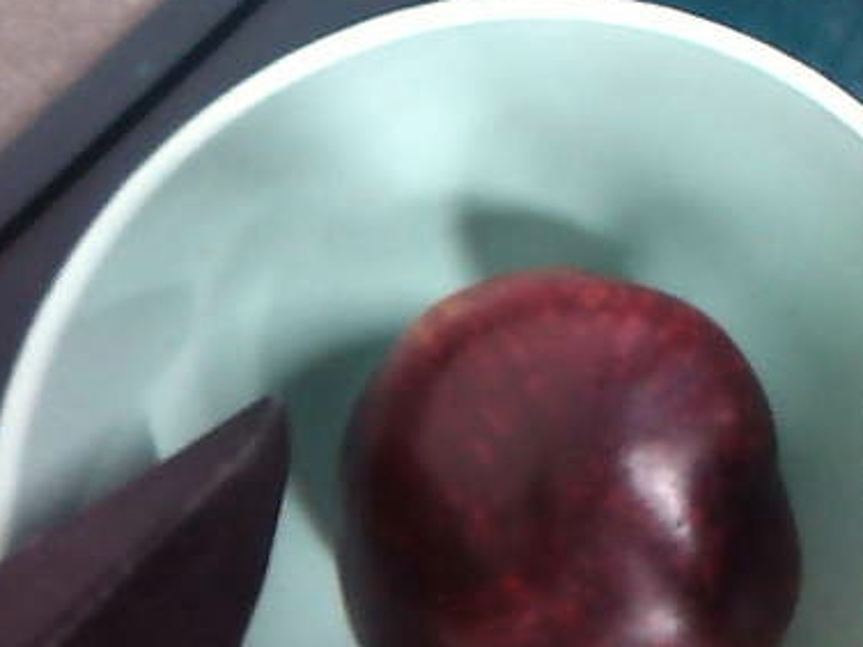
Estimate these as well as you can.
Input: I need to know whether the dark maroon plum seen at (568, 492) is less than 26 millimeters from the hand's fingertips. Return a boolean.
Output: True
